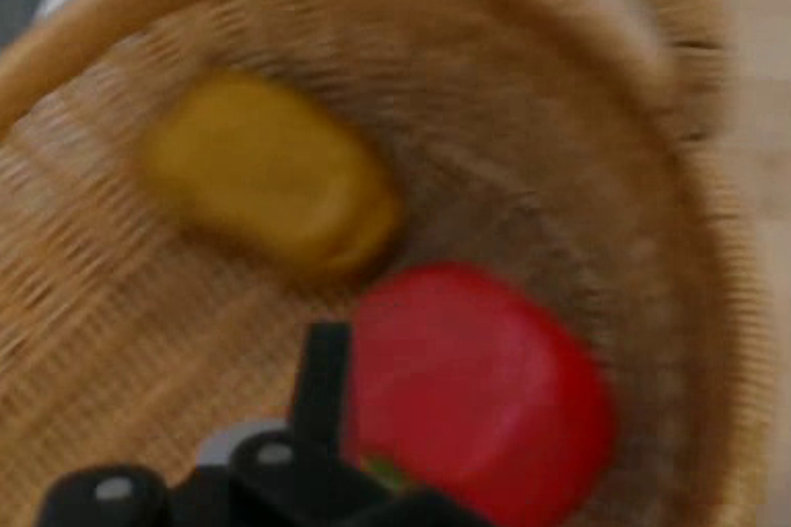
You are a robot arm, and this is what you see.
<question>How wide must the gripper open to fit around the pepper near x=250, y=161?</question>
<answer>Roughly 5.1 cm.</answer>
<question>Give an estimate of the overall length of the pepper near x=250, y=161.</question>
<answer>Probably 8.5 cm.</answer>
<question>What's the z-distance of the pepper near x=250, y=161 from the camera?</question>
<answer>Around 38.5 cm.</answer>
